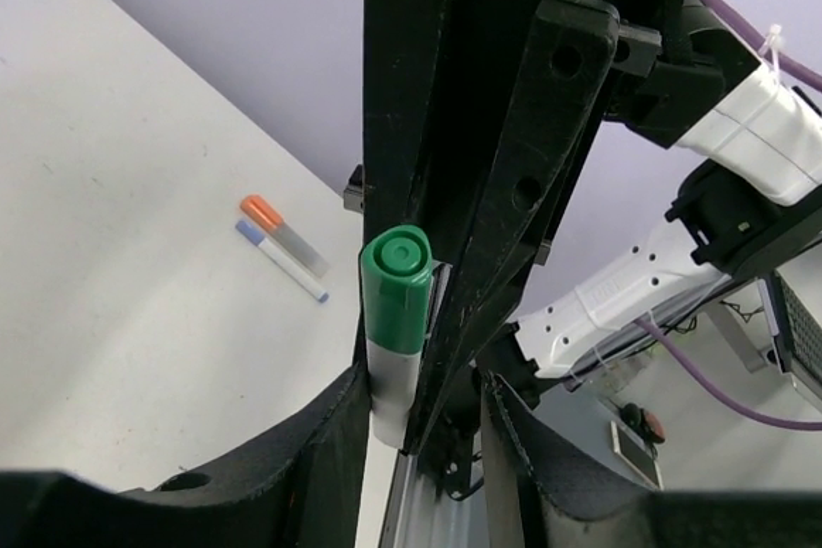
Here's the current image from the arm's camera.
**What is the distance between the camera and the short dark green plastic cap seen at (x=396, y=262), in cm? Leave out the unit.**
10.7

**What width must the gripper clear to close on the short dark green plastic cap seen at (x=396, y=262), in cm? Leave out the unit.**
1.4

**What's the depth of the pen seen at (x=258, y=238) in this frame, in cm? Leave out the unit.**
58.7

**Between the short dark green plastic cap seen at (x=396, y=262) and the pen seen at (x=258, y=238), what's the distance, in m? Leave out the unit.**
0.522

